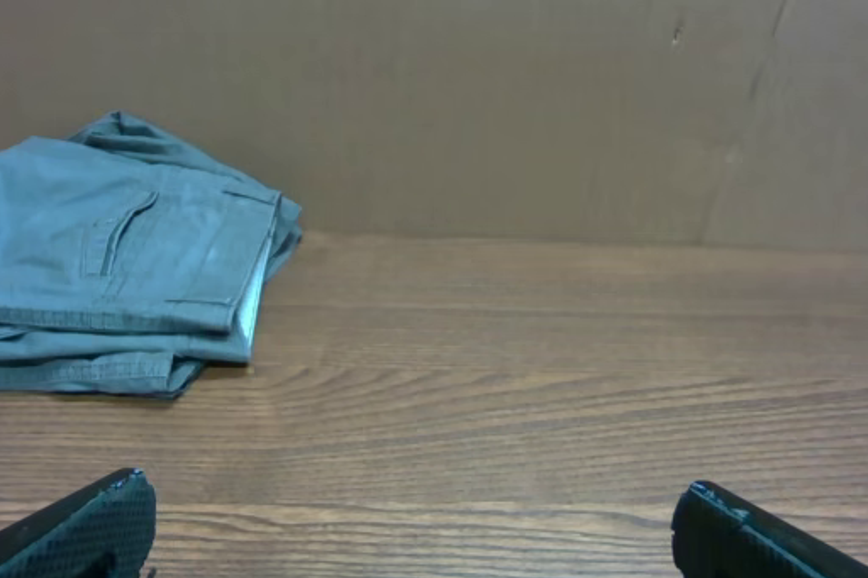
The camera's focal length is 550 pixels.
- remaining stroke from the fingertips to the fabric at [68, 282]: 0.272 m.
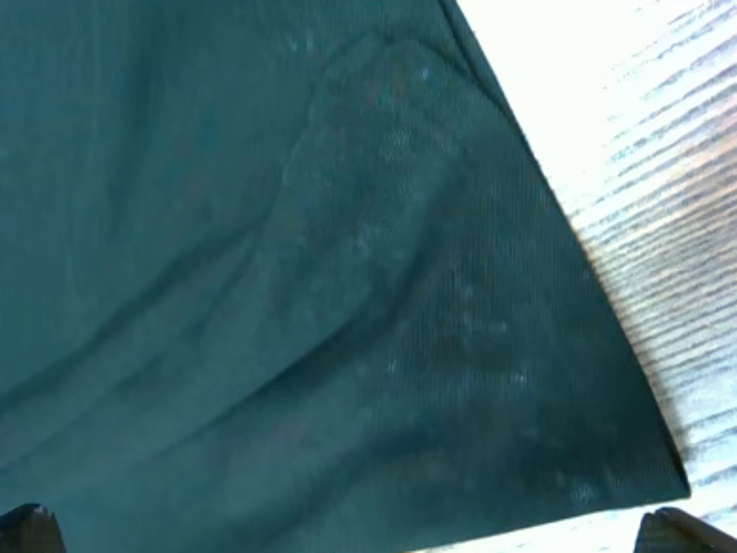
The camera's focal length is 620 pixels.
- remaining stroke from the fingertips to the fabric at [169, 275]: 0.144 m.
